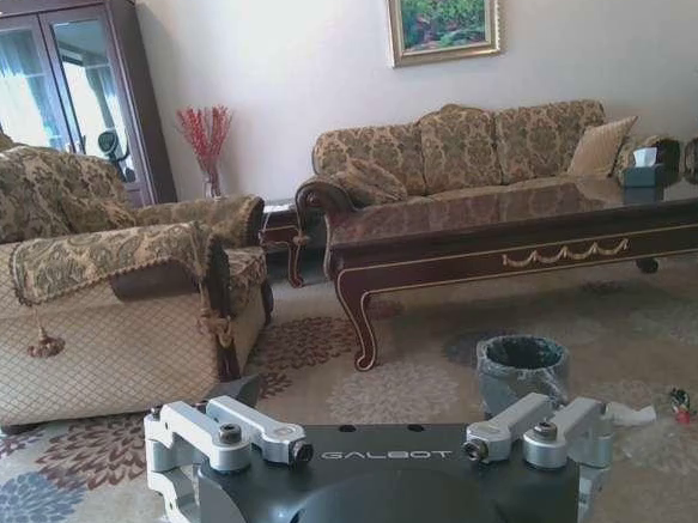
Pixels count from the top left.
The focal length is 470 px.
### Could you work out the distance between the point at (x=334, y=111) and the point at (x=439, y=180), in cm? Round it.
It comes to 96 centimetres.

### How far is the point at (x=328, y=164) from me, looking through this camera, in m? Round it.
The point at (x=328, y=164) sits about 3.34 metres away.

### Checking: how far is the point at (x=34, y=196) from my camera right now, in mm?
Roughly 1607 millimetres from the viewpoint.

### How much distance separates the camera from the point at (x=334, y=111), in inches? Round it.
It's roughly 141 inches from the lens.

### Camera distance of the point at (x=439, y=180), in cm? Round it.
That's 334 centimetres.

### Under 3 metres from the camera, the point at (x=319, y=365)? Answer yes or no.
yes

